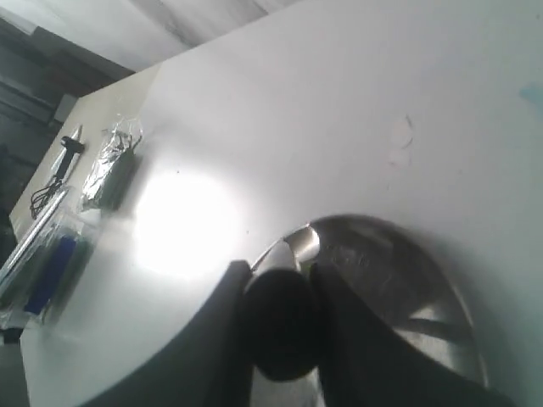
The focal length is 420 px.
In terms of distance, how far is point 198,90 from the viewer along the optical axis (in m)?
0.78

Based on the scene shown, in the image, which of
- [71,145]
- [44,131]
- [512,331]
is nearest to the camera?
[512,331]

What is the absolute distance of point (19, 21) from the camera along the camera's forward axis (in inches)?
70.88

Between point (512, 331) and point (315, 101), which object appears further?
point (315, 101)

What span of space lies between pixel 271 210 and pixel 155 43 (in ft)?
3.71

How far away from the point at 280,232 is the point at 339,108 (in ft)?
0.46

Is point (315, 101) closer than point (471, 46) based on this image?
No

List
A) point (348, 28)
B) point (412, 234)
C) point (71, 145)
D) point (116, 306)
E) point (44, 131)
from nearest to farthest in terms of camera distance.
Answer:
point (412, 234) → point (348, 28) → point (116, 306) → point (71, 145) → point (44, 131)

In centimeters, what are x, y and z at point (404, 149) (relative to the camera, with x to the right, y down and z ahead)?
(10.7, -2.9, 33.6)

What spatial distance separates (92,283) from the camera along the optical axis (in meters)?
0.74

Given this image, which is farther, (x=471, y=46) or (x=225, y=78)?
(x=225, y=78)

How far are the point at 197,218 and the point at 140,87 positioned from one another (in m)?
0.74

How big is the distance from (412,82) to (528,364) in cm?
23.3

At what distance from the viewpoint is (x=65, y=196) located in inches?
37.27

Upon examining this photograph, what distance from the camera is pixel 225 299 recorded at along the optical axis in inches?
3.66

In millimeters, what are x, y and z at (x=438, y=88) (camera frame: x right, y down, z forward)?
(134, -78, 338)

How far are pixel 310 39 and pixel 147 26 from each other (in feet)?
3.01

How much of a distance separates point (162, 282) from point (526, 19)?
47.3 cm

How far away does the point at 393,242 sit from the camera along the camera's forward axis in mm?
292

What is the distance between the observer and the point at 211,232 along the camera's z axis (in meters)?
0.51

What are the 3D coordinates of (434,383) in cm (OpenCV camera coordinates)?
(2.4, 2.9, 6.2)

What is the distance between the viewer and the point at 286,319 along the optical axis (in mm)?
94

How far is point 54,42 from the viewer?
2045 mm
